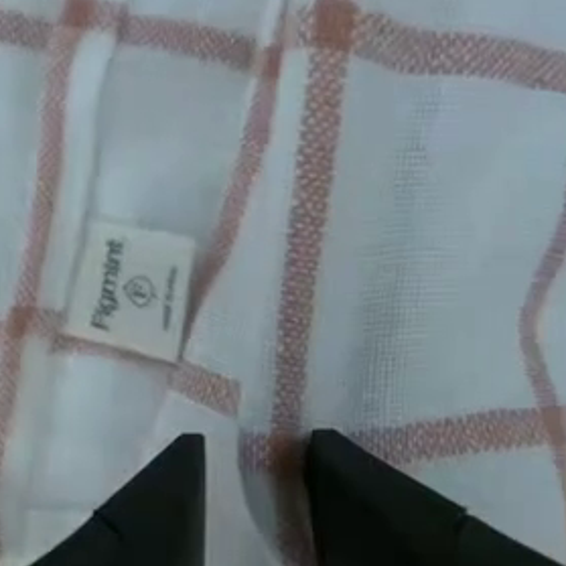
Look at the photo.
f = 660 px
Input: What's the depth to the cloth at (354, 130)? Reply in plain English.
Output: The z-distance from the camera to the cloth at (354, 130) is 0.109 m.
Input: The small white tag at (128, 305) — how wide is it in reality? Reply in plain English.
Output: The true width of the small white tag at (128, 305) is 0.023 m.
